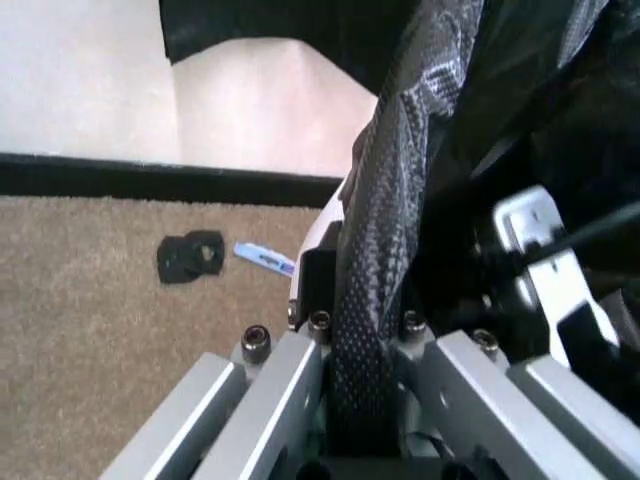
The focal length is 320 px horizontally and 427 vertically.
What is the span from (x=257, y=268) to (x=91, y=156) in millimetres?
247

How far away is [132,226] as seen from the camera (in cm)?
45.5

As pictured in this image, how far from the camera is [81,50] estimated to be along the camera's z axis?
33.9cm

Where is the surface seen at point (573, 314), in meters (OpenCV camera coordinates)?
(0.117, 0.024, 0.146)

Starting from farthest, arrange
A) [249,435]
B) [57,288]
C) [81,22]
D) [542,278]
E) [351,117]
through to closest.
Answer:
[351,117] → [57,288] → [81,22] → [542,278] → [249,435]

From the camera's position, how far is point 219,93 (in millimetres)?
413

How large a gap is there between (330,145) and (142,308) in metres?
0.316

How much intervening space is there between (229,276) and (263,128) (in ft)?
0.548

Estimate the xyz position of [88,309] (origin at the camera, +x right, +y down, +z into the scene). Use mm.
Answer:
(-278, 61, 389)

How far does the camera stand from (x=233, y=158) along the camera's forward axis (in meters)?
0.482

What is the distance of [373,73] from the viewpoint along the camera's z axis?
0.377 meters

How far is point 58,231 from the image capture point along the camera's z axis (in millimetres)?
421

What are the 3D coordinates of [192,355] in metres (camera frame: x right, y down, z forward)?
(-0.156, 0.105, 0.402)

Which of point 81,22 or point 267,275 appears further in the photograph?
point 267,275

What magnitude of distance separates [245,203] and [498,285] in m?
0.433

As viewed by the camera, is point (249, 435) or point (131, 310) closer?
point (249, 435)

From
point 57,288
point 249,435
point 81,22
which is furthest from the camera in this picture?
point 57,288

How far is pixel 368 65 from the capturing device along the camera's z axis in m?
0.375

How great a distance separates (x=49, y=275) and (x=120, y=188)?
0.119 m

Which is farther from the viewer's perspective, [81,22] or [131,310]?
[131,310]

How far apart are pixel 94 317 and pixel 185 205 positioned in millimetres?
170

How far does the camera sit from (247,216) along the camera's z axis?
0.526m

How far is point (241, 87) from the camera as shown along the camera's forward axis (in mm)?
416
